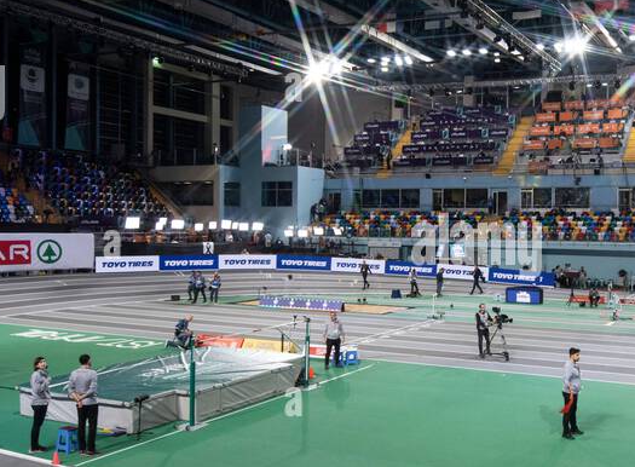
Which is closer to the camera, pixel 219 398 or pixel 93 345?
pixel 219 398

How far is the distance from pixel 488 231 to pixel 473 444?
1434 inches

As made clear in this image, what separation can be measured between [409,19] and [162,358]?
28072 mm

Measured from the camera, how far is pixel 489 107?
62.5 m

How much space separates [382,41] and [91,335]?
26725 mm

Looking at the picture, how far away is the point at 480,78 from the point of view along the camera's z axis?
5354 centimetres

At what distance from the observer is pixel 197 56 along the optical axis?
52.6 metres

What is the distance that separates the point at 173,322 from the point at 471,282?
64.9 feet

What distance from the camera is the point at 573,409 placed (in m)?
11.4

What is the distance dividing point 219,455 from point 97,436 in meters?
2.47

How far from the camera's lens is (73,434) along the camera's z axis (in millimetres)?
12466

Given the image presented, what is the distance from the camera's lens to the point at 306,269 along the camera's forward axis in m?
49.8

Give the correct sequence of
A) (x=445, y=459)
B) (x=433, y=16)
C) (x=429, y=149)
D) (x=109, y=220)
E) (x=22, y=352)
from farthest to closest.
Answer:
1. (x=429, y=149)
2. (x=109, y=220)
3. (x=433, y=16)
4. (x=22, y=352)
5. (x=445, y=459)

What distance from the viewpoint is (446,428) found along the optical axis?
12274 millimetres

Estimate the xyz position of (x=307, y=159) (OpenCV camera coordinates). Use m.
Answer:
(-0.29, -6.20, 63.64)

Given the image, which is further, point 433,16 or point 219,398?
point 433,16

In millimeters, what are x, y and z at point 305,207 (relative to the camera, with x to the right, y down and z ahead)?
(-508, -1911, 59041)

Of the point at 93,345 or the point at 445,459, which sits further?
the point at 93,345

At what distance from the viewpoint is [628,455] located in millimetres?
10274

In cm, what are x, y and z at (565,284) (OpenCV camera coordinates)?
(1446, 296, 3922)

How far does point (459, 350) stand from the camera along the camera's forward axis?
20.7m

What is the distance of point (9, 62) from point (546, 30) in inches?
1362

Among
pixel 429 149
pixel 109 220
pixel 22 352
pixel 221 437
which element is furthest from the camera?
pixel 429 149
